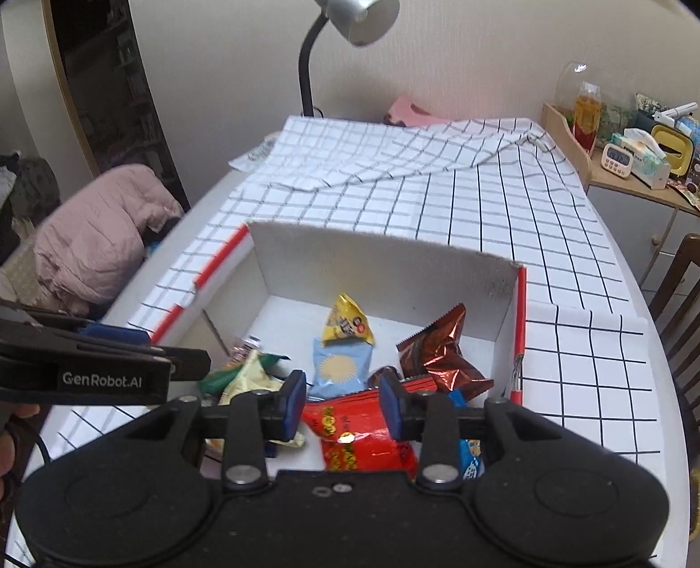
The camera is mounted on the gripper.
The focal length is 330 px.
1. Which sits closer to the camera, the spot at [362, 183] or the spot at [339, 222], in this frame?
The spot at [339, 222].
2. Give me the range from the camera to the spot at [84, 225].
75.7 cm.
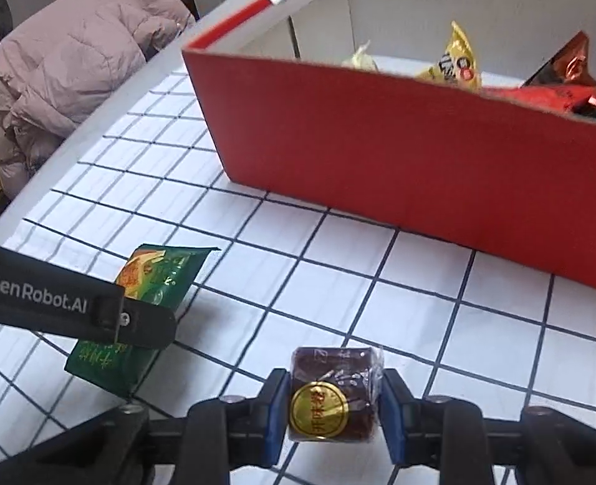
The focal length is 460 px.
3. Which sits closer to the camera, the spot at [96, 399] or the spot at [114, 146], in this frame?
The spot at [96, 399].
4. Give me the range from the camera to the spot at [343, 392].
13.3 cm.
